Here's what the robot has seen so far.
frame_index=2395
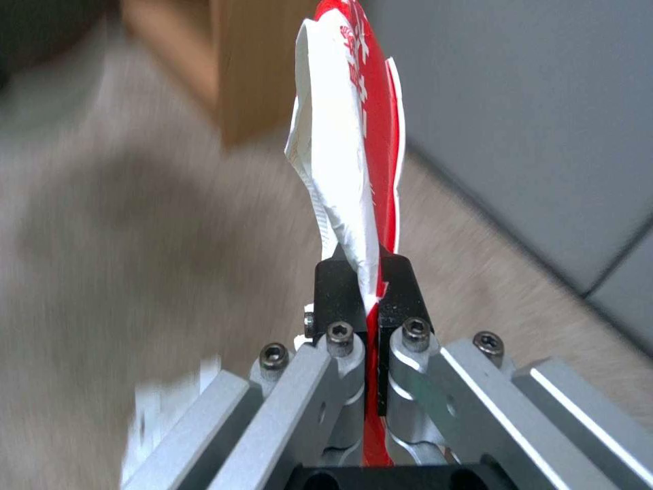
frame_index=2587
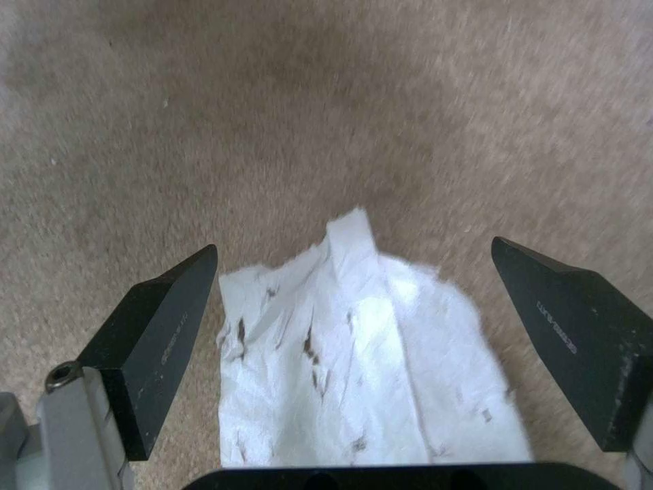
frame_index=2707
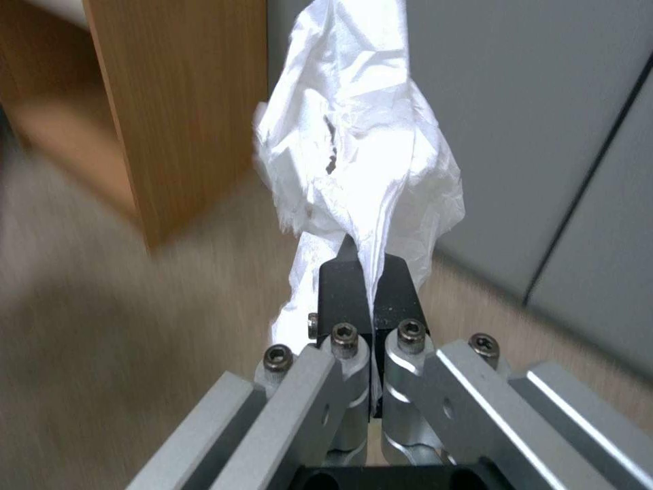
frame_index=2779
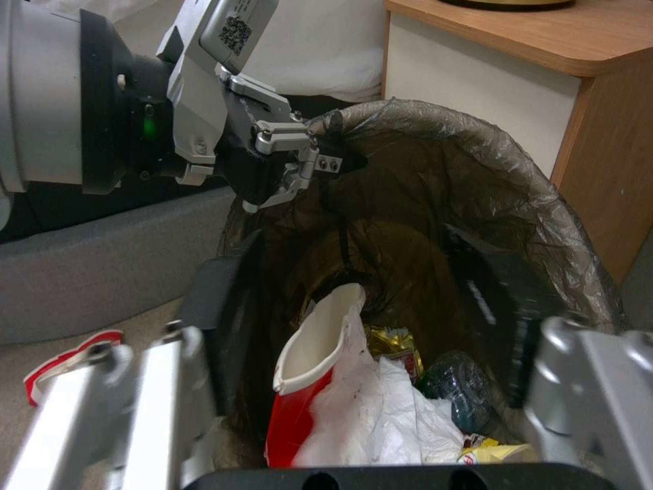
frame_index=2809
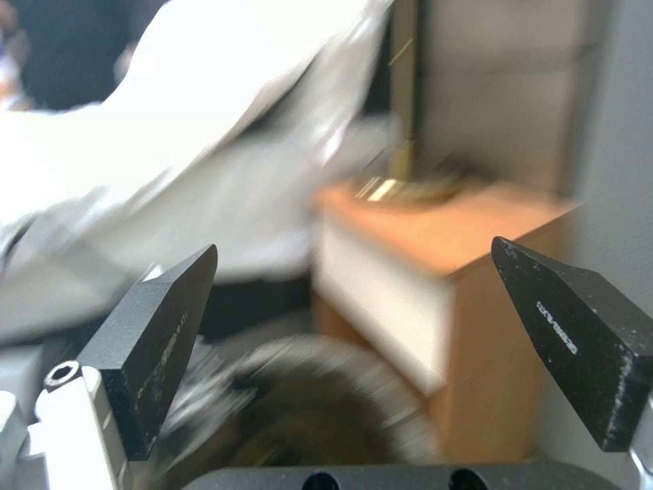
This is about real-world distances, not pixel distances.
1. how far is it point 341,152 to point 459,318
15.0 inches
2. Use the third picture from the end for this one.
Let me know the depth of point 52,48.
24.5 inches
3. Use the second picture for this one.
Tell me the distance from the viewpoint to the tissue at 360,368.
6.3 inches
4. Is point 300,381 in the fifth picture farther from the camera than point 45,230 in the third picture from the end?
no
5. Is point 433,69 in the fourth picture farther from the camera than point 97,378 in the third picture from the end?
yes
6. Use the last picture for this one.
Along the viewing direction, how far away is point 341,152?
28.8 inches
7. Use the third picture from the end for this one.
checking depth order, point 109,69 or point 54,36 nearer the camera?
point 109,69
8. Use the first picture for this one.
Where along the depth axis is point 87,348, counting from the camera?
14.2 inches
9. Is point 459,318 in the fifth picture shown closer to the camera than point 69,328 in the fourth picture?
yes
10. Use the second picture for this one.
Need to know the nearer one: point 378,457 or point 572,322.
point 572,322
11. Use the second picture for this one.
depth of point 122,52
10.9 inches
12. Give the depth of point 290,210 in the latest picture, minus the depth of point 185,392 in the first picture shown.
13.9 inches
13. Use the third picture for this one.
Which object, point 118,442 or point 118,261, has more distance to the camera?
point 118,261
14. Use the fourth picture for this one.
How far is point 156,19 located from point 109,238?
12.0 inches
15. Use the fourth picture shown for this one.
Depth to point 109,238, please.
24.1 inches
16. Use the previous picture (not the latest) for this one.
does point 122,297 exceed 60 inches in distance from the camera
no
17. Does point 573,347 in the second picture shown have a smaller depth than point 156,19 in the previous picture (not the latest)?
yes
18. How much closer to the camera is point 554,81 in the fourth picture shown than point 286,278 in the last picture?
14.7 inches
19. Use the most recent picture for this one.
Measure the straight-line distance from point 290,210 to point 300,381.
16.1 inches
